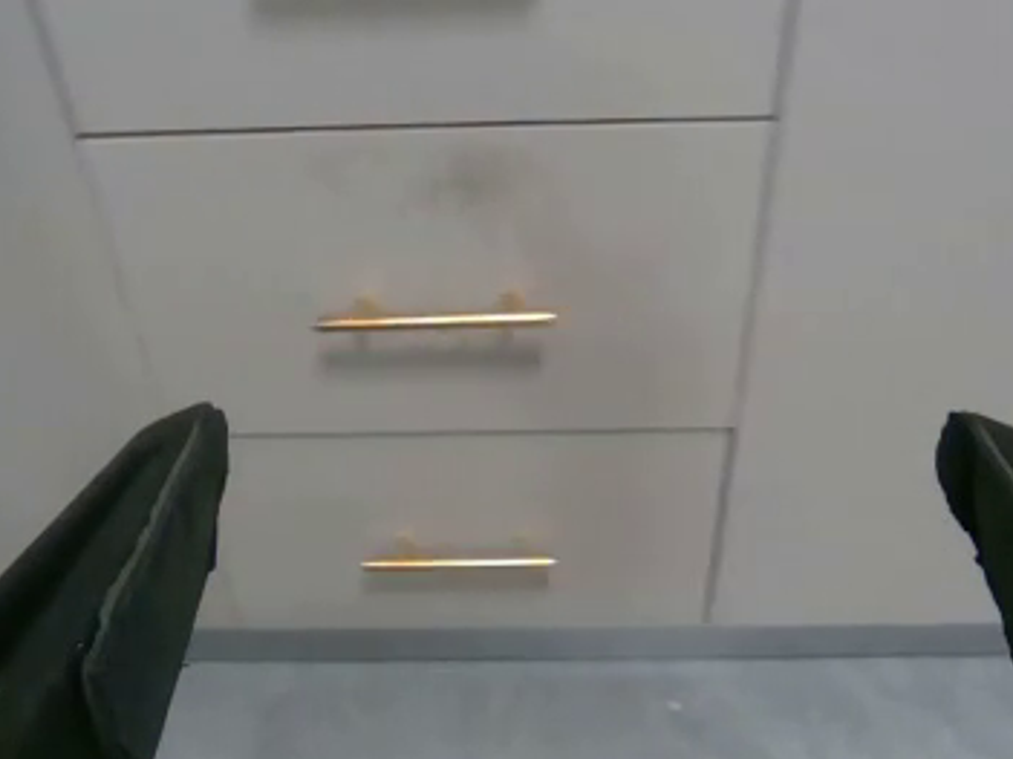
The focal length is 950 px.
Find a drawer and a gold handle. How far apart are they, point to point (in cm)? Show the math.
Drawer: pixel (215, 38), depth ≈ 52.7 cm
Gold handle: pixel (367, 318), depth ≈ 65.1 cm
Difference in the image plane ≈ 15.4 cm
Depth difference = 65.1 − 52.7 = 12.4 cm
Distance = √(difference in the image plane² + depth difference²) = √(15.4² + 12.4²) = 19.8 cm
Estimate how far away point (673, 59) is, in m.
0.538
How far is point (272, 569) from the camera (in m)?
0.832
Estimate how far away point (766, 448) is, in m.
0.733
